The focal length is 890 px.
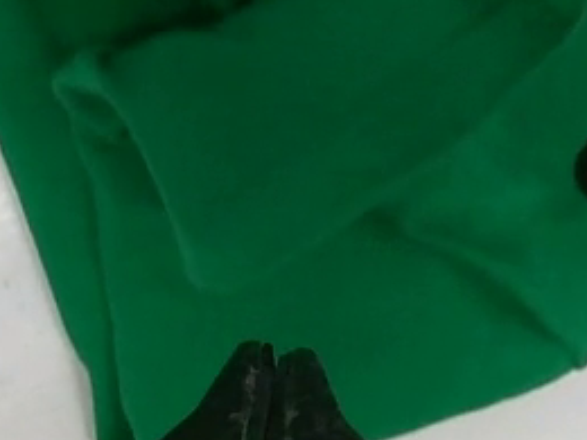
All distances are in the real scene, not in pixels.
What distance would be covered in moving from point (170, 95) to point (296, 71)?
30 mm

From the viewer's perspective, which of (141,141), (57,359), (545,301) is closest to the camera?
(141,141)

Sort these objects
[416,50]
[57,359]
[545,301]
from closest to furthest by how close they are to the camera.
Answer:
[416,50] → [57,359] → [545,301]

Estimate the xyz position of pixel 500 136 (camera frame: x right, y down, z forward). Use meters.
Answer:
(0.061, -0.025, 0.261)

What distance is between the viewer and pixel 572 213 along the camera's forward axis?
281 mm

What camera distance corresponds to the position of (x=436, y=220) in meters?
0.248

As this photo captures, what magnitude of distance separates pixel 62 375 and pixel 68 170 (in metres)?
0.065

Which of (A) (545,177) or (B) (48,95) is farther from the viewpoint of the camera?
(A) (545,177)

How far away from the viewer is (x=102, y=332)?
0.807 ft

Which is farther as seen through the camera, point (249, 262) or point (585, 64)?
point (585, 64)

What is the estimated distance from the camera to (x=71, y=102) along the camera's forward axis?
0.648 feet

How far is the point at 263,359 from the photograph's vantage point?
13.4 cm

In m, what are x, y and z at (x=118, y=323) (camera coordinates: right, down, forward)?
(-0.047, 0.028, 0.239)

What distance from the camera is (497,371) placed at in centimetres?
27.7

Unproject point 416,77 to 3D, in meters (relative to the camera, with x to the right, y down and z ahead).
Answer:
(0.029, -0.033, 0.206)

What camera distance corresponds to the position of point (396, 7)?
205mm

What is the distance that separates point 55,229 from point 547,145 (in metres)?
0.148

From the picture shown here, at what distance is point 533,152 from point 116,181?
0.127m

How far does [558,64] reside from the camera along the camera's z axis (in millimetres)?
264

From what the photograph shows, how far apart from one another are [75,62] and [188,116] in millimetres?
26

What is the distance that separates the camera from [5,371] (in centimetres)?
24.9

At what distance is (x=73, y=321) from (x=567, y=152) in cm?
15.7
